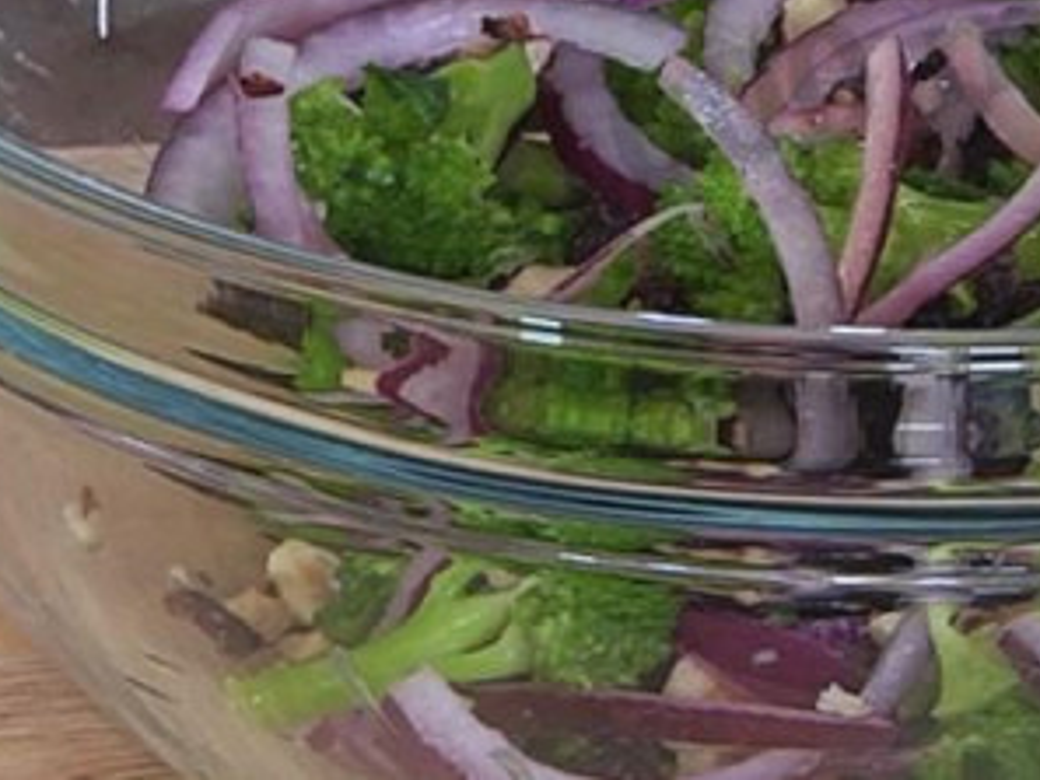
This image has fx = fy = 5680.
the broccoli floret at [831, 180] z-depth (centimeters): 55.6
Distance (the point at [33, 239], the green broccoli stem at [397, 655]) (centimeters): 4.6
camera range to the point at [110, 43] (centimeters): 60.6
Distance (the point at [110, 43], the broccoli floret at [831, 180]) (centimeters): 9.3
distance from camera to the point at [159, 410] (centimeters): 46.1
3D dist the point at [159, 410] to the point at [796, 554] (centimeters): 5.4
estimated depth of the green broccoli stem at [397, 655] (centimeters): 46.9
